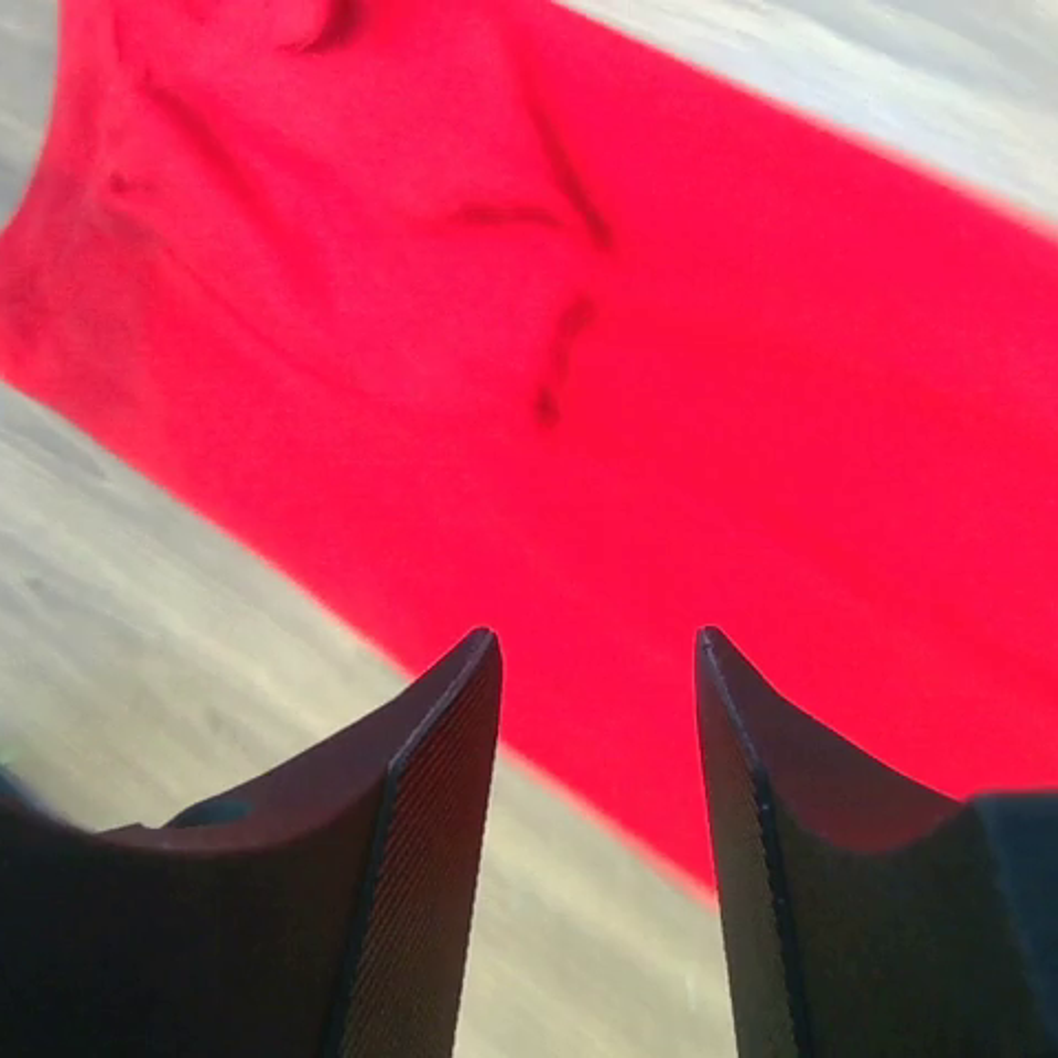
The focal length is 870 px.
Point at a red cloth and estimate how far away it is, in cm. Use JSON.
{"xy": [530, 336], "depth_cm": 28.0}
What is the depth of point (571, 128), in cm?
26.8
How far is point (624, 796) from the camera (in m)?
0.297
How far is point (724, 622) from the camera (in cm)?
27.4
